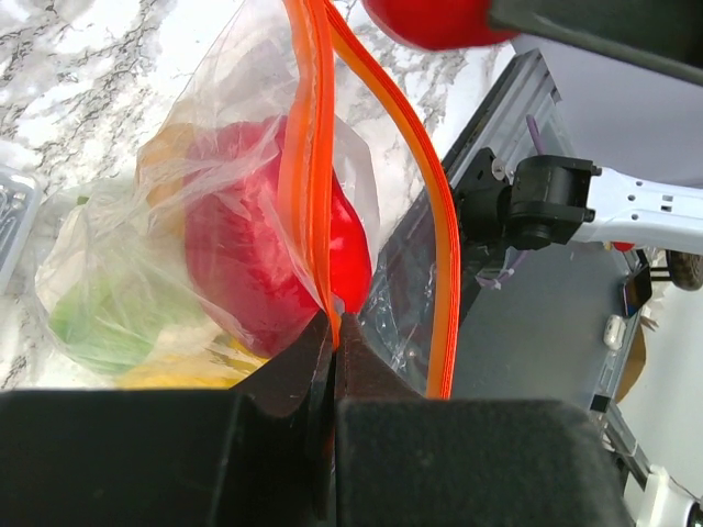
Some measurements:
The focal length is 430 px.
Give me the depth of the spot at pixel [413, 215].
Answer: About 0.479 m.
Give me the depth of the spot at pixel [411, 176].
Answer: About 0.477 m.
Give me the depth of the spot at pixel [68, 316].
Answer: About 0.254 m.
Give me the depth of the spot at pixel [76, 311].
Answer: About 0.252 m.
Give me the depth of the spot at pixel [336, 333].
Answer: About 0.119 m.
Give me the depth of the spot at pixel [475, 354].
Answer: About 0.544 m.
